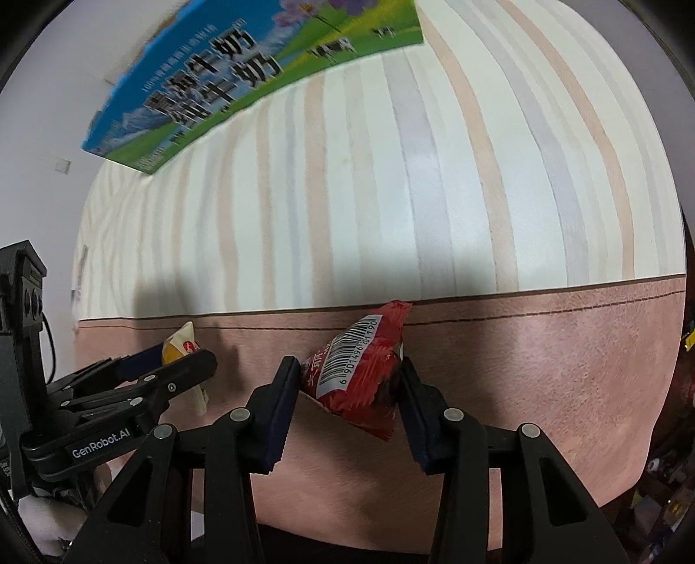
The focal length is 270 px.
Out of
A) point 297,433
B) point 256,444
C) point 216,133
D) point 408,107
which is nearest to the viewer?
point 256,444

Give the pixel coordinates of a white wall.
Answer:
(35,129)

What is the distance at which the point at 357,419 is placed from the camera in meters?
0.085

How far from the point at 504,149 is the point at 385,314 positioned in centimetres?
12.1

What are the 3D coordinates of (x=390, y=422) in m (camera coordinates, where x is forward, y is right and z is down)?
(0.096, 0.018, 0.051)

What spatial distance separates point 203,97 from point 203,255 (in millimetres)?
163

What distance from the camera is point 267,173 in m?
0.186

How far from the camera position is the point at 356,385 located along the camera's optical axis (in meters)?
0.086

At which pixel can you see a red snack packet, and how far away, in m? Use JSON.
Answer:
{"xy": [355, 372], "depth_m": 0.090}

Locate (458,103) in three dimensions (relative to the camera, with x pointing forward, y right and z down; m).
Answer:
(0.129, 0.073, -0.123)

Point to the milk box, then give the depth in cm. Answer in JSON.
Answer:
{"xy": [243, 77], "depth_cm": 17.2}

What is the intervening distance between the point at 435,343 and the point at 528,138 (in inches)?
5.47

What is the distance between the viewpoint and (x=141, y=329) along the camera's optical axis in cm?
25.0

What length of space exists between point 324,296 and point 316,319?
1.6 cm

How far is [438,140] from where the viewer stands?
0.136 meters

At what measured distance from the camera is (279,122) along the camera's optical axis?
7.25 inches

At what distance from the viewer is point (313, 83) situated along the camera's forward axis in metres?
0.174

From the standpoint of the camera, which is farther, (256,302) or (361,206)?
(256,302)

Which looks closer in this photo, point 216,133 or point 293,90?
point 293,90

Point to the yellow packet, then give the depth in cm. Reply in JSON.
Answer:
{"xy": [179, 345], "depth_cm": 18.5}

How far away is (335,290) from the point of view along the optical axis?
0.163m

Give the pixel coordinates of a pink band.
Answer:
[542,369]
